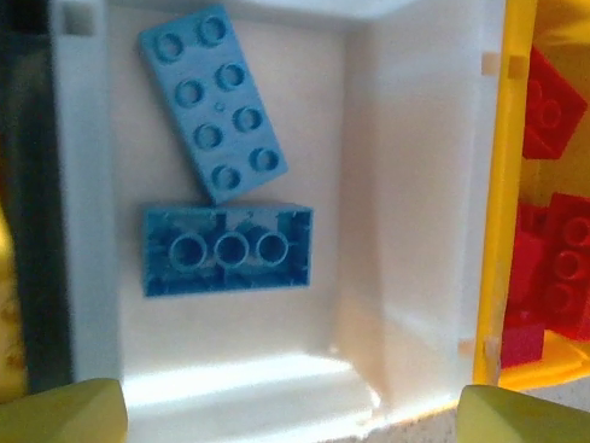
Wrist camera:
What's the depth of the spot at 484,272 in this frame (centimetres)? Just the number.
15.1

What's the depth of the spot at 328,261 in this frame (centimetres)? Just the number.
21.9

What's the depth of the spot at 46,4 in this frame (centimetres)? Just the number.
9.6

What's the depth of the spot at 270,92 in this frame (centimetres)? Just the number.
19.5

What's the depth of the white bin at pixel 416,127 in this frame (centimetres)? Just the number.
16.5

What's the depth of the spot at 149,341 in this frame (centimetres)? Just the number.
19.2

